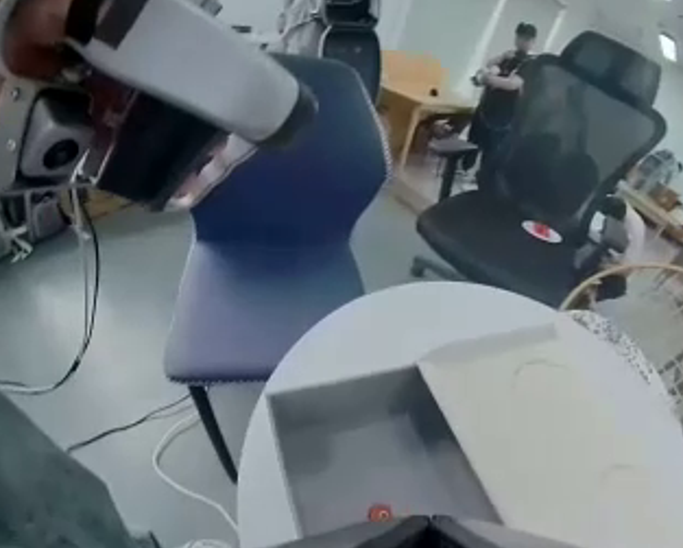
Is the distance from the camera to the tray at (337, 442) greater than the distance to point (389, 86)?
nope
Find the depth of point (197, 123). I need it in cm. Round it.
13 cm
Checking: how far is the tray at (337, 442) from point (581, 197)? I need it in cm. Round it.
121 cm
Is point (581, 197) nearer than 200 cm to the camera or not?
yep
